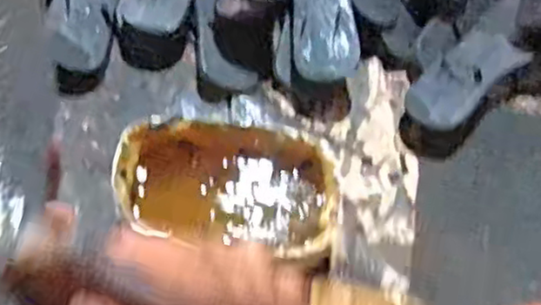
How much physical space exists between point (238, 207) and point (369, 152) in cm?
15.4

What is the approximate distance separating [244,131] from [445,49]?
24.3 cm

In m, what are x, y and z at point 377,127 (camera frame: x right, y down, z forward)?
(0.112, -0.027, 0.727)

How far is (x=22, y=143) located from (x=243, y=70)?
16.35 inches

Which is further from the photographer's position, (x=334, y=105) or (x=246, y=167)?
(x=334, y=105)

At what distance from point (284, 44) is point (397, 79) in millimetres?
132

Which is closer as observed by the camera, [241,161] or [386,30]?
[241,161]

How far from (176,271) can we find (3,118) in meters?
0.12

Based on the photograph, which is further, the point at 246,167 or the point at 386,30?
the point at 386,30

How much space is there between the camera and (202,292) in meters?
0.26

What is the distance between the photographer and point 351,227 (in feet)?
2.26

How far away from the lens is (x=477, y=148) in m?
0.72

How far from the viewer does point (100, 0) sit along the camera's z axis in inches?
28.13

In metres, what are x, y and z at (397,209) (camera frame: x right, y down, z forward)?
(0.127, 0.056, 0.695)

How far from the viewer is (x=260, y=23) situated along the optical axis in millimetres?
715

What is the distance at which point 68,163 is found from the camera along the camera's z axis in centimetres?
70.1

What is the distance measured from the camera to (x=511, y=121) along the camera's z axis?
2.371 feet

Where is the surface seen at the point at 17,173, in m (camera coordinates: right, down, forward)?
(-0.116, 0.009, 0.317)

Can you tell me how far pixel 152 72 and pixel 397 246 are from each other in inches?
12.26

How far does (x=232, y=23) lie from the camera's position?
28.13 inches

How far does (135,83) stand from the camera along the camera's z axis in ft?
2.39
